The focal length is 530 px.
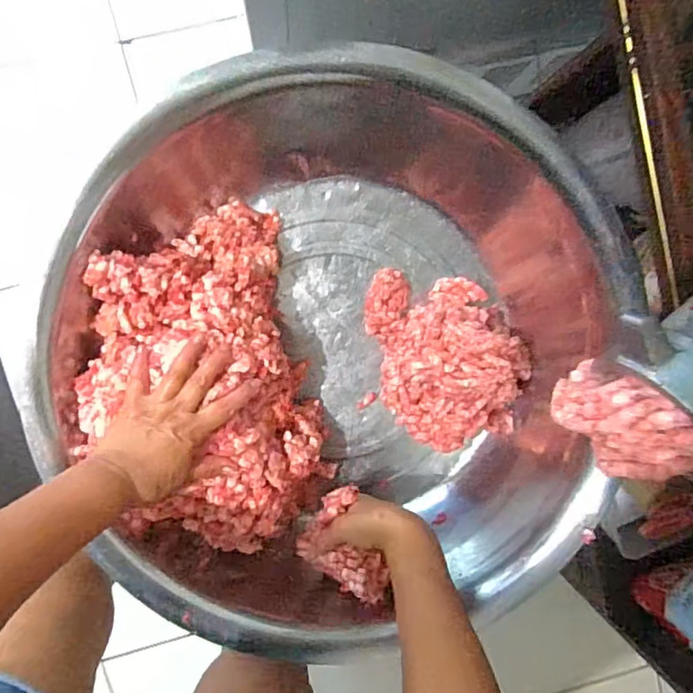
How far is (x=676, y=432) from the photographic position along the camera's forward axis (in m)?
0.27

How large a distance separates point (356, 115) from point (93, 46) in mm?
712

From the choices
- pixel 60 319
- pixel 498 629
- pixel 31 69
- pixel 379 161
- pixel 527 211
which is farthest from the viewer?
pixel 498 629

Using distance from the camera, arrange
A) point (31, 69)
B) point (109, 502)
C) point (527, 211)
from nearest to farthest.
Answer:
point (109, 502), point (527, 211), point (31, 69)

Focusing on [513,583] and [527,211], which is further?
[527,211]

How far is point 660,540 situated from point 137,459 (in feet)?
2.10

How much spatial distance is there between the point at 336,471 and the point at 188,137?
0.45 metres

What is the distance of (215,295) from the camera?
21.80 inches

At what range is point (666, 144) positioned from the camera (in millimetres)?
396

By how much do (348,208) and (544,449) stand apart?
36.6 centimetres

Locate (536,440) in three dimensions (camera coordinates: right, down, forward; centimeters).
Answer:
(22.3, 11.0, 62.0)

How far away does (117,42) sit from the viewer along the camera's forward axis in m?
1.02

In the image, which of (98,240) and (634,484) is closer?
(98,240)

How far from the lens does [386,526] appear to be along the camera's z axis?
51.1cm

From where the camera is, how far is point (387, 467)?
2.268 ft

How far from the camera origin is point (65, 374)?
21.77 inches

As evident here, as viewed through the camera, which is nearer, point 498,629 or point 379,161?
point 379,161

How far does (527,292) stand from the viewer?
73.1 cm

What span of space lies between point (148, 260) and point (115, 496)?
0.803 feet

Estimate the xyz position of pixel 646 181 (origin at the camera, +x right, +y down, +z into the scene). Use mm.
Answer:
(235, -130, 415)

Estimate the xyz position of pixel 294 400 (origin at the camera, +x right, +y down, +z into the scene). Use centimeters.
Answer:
(-6.5, 6.8, 66.8)

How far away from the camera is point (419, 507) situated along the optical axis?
2.209ft

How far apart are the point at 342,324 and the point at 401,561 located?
0.970 feet
